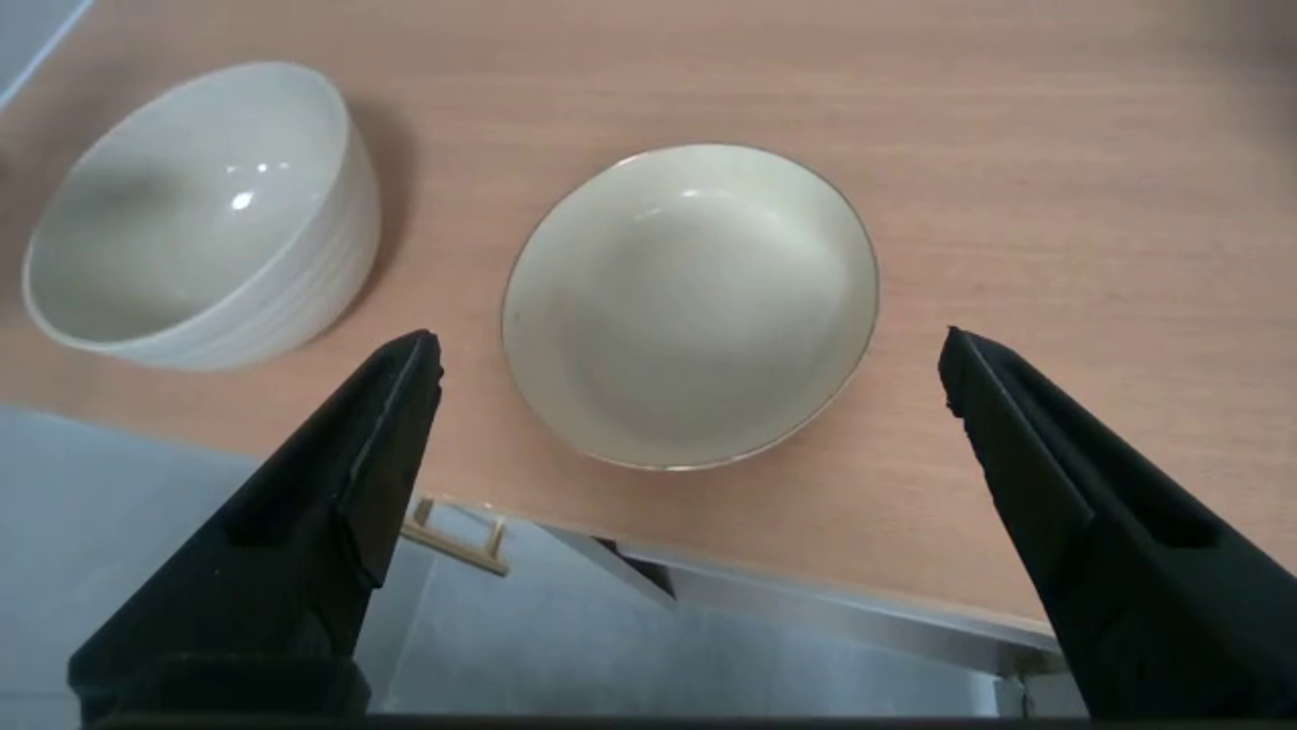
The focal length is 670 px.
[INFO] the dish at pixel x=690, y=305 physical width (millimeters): 143
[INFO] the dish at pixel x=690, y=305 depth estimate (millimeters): 274
